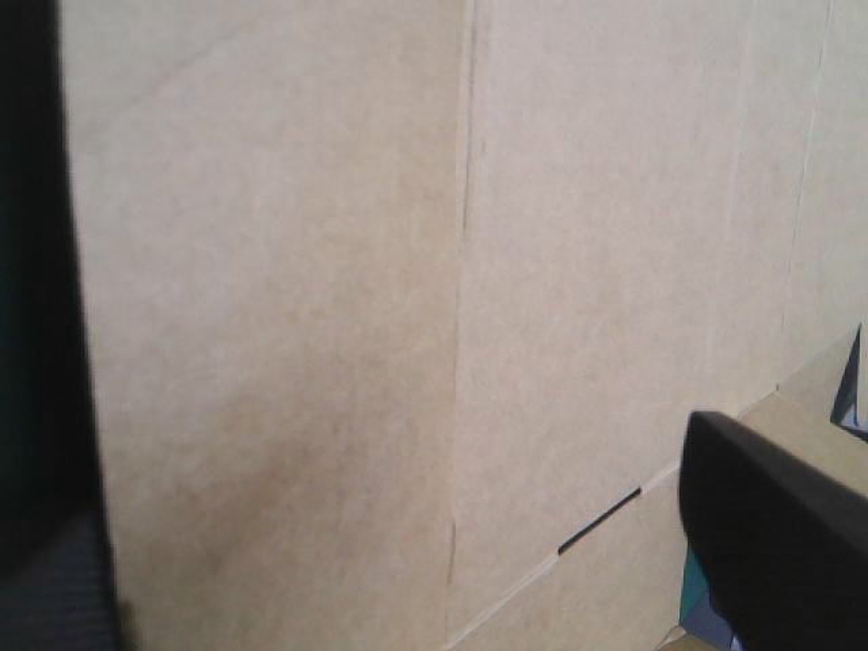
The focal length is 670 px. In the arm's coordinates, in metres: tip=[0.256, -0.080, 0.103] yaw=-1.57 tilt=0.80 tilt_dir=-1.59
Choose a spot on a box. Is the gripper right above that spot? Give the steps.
Box: pixel (341, 271)
Going straight down, the gripper lands at: (316, 400)
Offset right in the picture ≈ 0.010 m
Offset up in the picture ≈ 0.026 m
Picture right, in the arm's axes = (cos(yaw), sin(yaw)) = (cos(-1.57), sin(-1.57)) = (0.001, -1.000)
Picture up, in the arm's axes = (-sin(yaw), cos(yaw)) = (1.000, 0.001)
Move = offset right × picture right + offset up × picture up = 0.010 × (0.001, -1.000) + 0.026 × (1.000, 0.001) = (0.026, -0.010) m
Goal = tip + move = (0.256, -0.080) + (0.026, -0.010) = (0.282, -0.090) m
Length of the move = √(0.026² + (-0.010)²) = 0.028 m
Lined up (within 0.02 m)? 0.028 ≥ 0.02, so no
